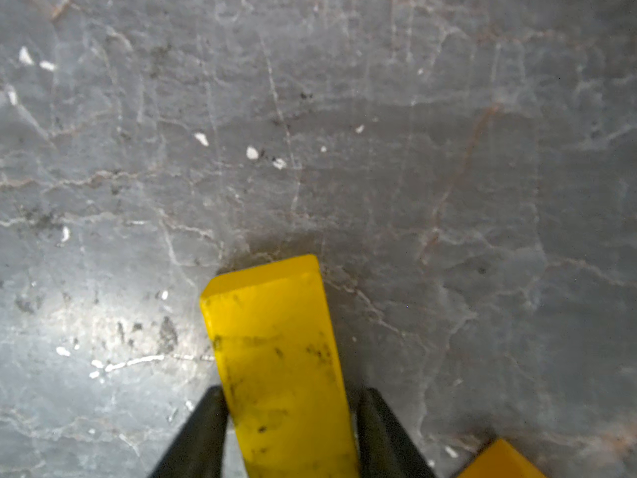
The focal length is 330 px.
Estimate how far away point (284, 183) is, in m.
0.090
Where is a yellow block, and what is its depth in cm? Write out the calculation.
Position in the image: (266, 314)
Edge pixels: (228, 406), (342, 380)
Apparent size = √((342 − 228)² + (406 − 380)²) = 117 px
Physical size ≈ 2.9 cm
Depth = focal length × physical size / apparent size = 330 × 2.9 / 117 = 8.2 cm
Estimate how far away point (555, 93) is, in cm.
8.6
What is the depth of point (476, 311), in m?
0.096
